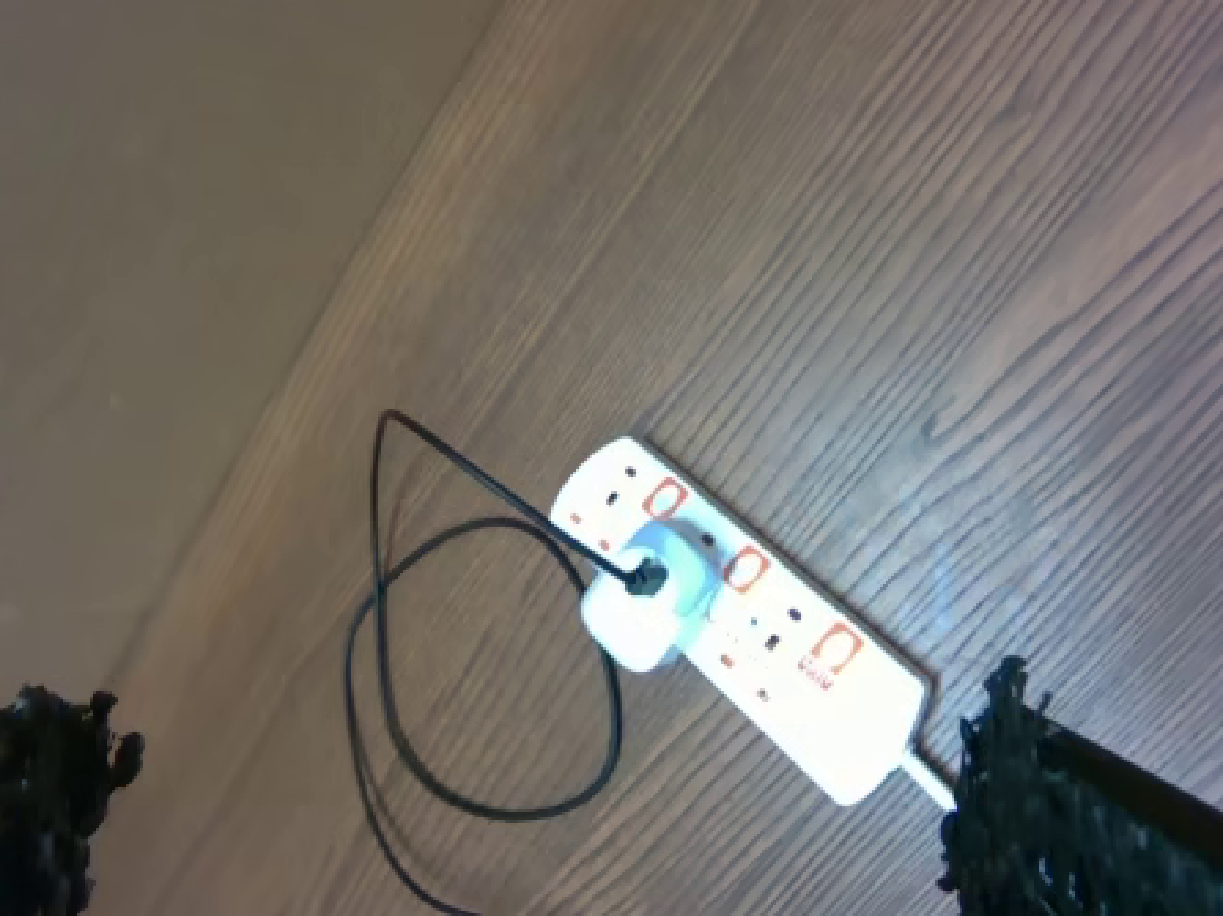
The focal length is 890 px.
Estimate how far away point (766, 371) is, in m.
0.460
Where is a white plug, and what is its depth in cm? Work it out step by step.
Pixel: (643, 626)
Endpoints: (607, 649), (695, 551)
Size in pixels = √((695 - 607)² + (649 - 551)²) = 132 px
Real size ≈ 6.5 cm
Distance = focal length · real size / size in pixels = 890 · 6.5 / 132 = 43.8 cm
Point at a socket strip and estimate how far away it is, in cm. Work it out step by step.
Pixel: (826, 687)
Endpoints: (714, 684), (811, 583)
Size in pixels = √((811 - 714)² + (684 - 583)²) = 140 px
Real size ≈ 6.8 cm
Distance = focal length · real size / size in pixels = 890 · 6.8 / 140 = 43.2 cm
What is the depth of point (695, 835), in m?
0.455
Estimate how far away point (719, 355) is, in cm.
47.5
